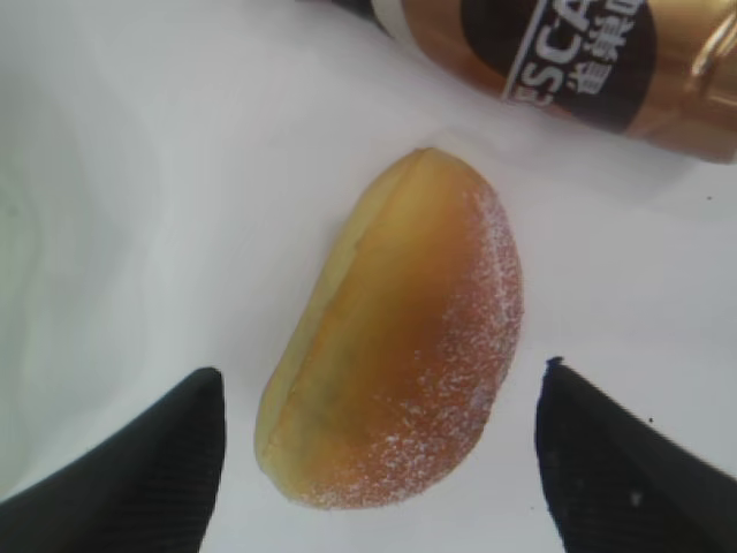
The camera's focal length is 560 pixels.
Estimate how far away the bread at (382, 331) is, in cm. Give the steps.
Real size ≈ 5.7 cm
Edges: (309, 298), (500, 386)
Size in the image = sqrt((500 - 309)^2 + (386 - 298)^2) = 210 px
Depth = focal length * real size / size in the image = 560 * 5.7 / 210 = 15.2 cm
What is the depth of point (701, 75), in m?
0.126
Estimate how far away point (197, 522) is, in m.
0.105
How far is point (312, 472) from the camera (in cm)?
15.9
